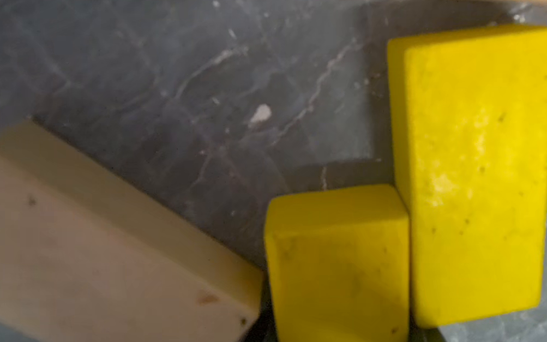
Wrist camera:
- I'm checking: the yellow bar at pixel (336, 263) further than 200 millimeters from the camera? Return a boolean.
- False
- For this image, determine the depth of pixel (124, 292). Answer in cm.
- 7.9 centimeters.
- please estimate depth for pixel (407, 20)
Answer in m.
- 0.068 meters.
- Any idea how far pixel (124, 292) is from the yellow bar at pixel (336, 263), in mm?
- 41 millimeters.
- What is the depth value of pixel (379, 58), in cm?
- 7.1 centimeters.
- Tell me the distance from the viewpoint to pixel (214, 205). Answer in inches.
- 3.4 inches.
